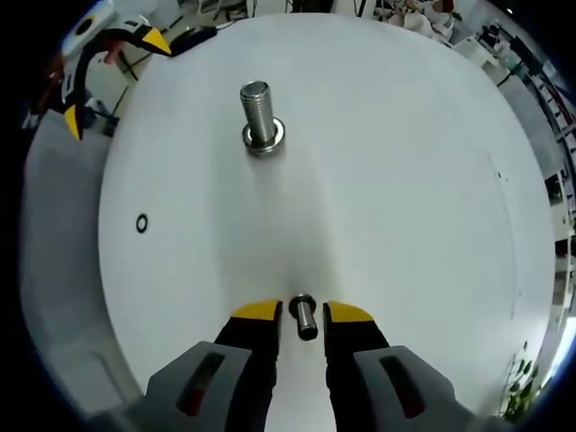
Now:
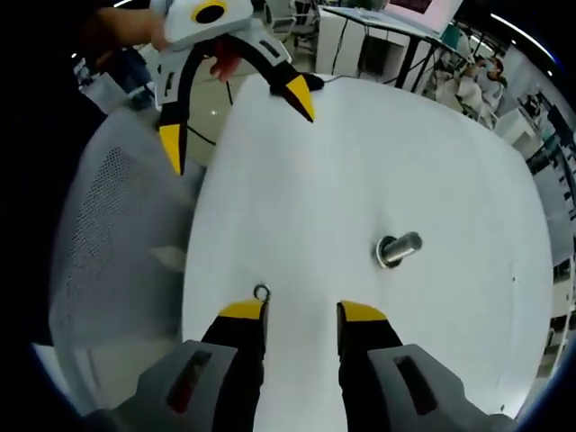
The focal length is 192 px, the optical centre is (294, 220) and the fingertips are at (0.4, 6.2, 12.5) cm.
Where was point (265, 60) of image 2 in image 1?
[125, 34]
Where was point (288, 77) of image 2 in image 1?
[143, 34]
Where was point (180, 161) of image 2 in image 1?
[78, 131]
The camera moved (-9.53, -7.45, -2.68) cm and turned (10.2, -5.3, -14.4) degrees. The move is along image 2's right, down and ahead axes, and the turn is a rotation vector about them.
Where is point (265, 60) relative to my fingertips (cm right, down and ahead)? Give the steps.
In image 1: (125, 34)
Lens distortion: too large to triangulate
Depth ≈ 13.6 cm
Right of the camera ≈ -2.9 cm
Down from the camera ≈ -15.5 cm
From the fingertips = (right, down, depth) - fingertips = (-2.9, -15.5, 13.6) - (0.4, 6.2, 12.5) = (-3.3, -21.7, 1.1) cm
If I closed now, would that point be between the fingertips? no
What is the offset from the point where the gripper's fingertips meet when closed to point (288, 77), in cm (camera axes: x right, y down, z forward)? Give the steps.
In image 1: (143, 34)
Lens distortion: too large to triangulate
Depth ≈ 14.9 cm
Right of the camera ≈ -0.6 cm
Down from the camera ≈ -13.9 cm
From the fingertips = (right, down, depth) - fingertips = (-0.6, -13.9, 14.9) - (0.4, 6.2, 12.5) = (-1.0, -20.1, 2.4) cm
If I closed now, would that point be between the fingertips? no
